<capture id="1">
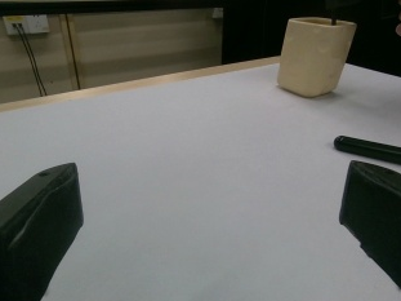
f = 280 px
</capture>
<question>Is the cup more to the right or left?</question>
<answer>right</answer>
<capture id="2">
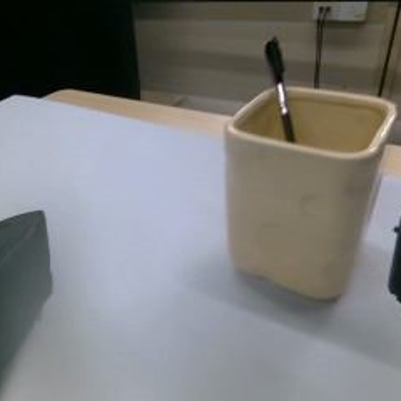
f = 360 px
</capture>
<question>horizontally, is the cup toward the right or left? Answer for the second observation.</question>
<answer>right</answer>
